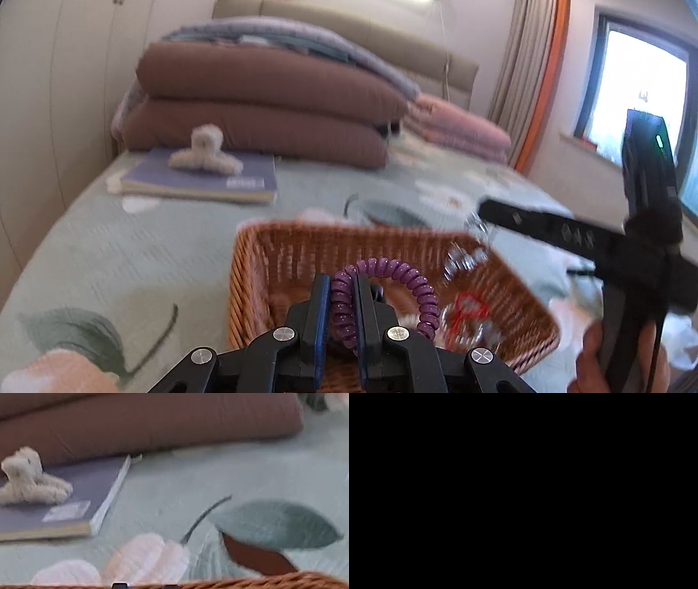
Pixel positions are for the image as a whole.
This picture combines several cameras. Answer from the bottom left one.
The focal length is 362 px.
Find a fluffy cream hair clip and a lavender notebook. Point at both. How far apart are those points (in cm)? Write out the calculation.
Fluffy cream hair clip: pixel (30, 479), depth ≈ 48.0 cm
Lavender notebook: pixel (59, 511), depth ≈ 45.6 cm
Difference across the image ≈ 6.5 cm
Depth difference = 48.0 − 45.6 = 2.4 cm
Distance = √(difference across the image² + depth difference²) = √(6.5² + 2.4²) = 6.9 cm
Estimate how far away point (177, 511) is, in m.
0.418
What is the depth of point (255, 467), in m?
0.462
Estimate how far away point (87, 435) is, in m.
0.549
